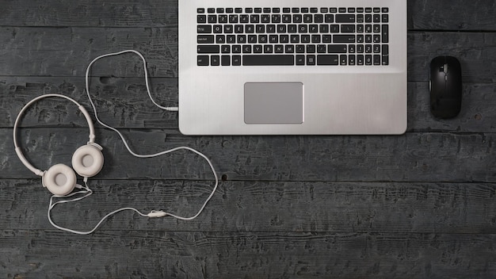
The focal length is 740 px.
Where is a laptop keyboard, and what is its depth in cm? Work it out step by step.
Pixel: (293, 36)
Edges: (198, 37), (388, 36)
Size in pixels = √((388 − 198)² + (37 − 36)²) = 190 px
Actual size ≈ 34.2 cm
Distance from the camera = focal length × actual size / size in pixels = 740 × 34.2 / 190 = 133.2 cm
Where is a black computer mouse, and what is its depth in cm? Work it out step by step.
Pixel: (445, 86)
Edges: (445, 56), (445, 117)
Size in pixels = 117 − 56 = 61 px
Actual size ≈ 10.9 cm
Distance from the camera = focal length × actual size / size in pixels = 740 × 10.9 / 61 = 132.2 cm
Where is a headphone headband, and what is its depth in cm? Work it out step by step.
Pixel: (23, 111)
Edges: (15, 149), (82, 106)
Size in pixels = √((82 − 15)² + (149 − 106)²) = 80 px
Actual size ≈ 14.4 cm
Distance from the camera = focal length × actual size / size in pixels = 740 × 14.4 / 80 = 133.2 cm
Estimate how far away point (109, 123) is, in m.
1.358
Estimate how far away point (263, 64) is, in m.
1.333
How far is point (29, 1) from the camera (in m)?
1.368
